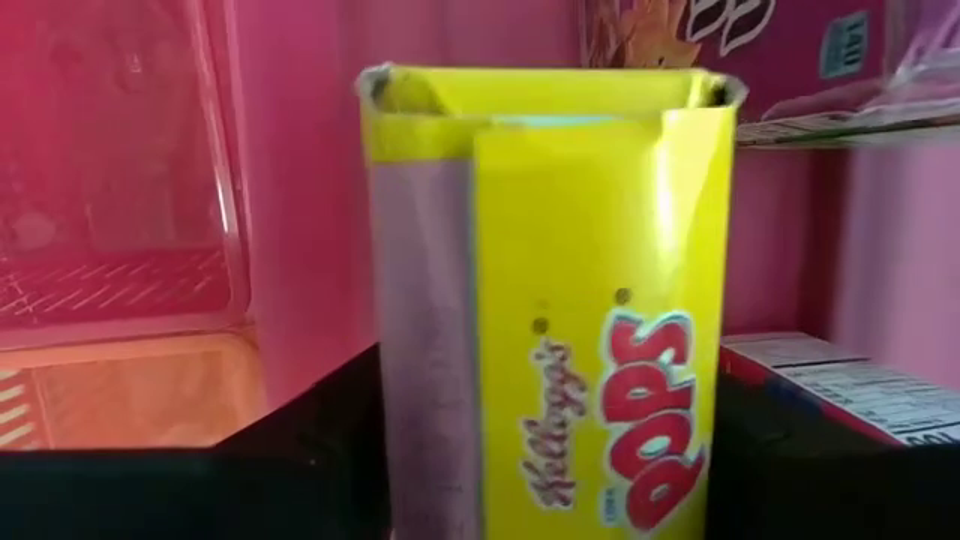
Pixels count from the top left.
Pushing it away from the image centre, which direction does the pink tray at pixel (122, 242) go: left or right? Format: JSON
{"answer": "left"}

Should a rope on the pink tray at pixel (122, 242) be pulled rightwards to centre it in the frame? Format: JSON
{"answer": "yes"}

